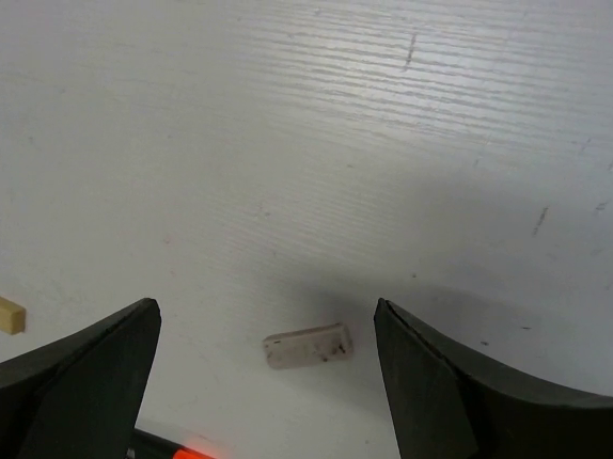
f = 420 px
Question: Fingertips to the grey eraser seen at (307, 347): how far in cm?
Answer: 10.8

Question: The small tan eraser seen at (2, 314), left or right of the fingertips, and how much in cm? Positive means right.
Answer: -22.6

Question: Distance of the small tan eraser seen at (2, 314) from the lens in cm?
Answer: 34.0

